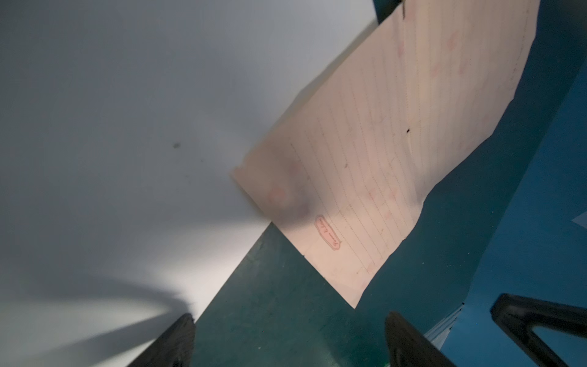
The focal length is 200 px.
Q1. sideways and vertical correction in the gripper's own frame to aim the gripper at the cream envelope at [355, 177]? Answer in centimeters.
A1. right 3.9, then up 4.2

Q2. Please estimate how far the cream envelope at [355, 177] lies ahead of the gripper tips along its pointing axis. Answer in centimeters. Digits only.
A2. 5.3

